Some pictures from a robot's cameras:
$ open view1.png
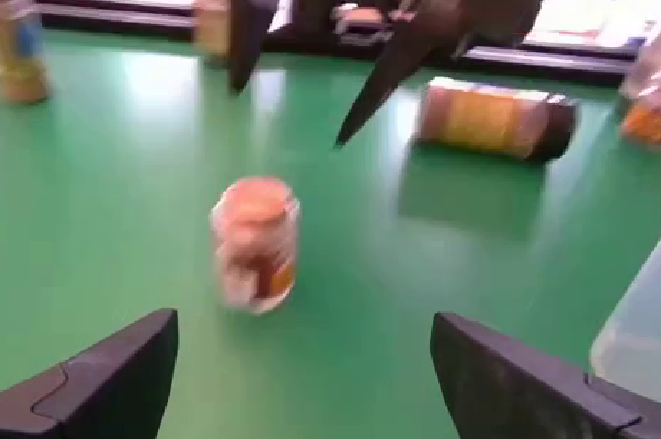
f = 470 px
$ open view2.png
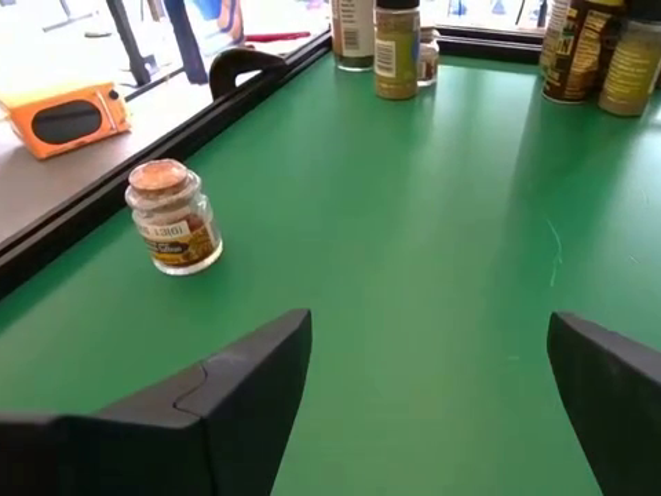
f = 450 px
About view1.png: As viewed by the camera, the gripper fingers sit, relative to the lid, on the left.
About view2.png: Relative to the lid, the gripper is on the right.
